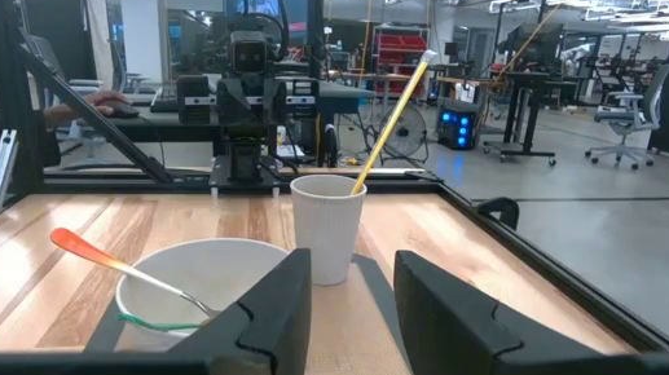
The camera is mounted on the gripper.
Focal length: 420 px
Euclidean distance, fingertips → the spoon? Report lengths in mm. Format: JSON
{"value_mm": 302}
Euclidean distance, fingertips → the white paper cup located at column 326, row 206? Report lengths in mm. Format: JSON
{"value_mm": 319}
